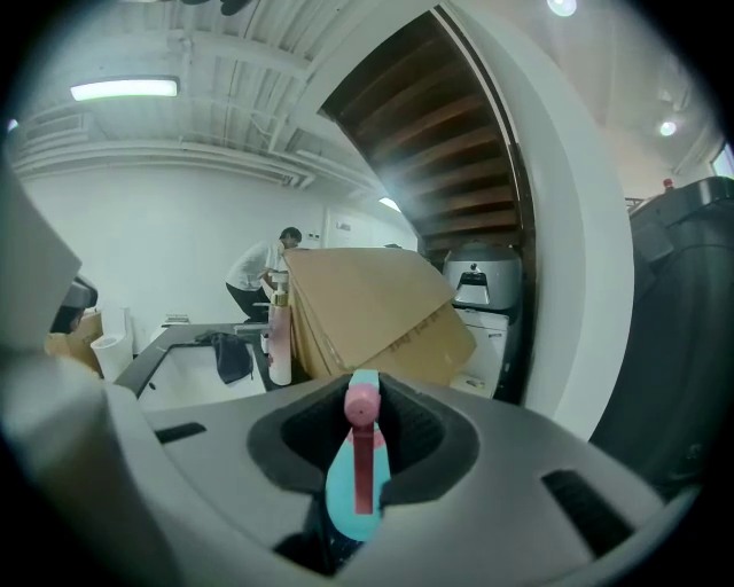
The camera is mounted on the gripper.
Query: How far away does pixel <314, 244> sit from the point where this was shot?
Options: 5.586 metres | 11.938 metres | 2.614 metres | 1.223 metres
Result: 2.614 metres
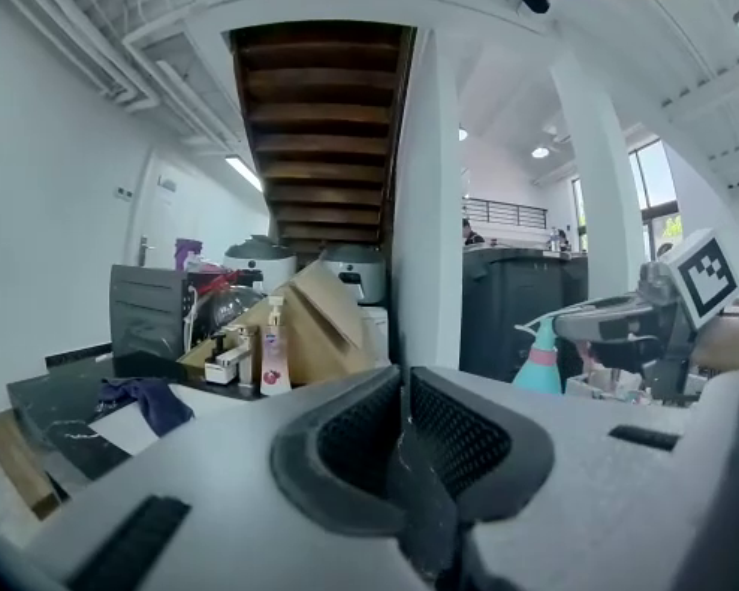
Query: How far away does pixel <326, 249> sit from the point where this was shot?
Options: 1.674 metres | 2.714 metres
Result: 1.674 metres
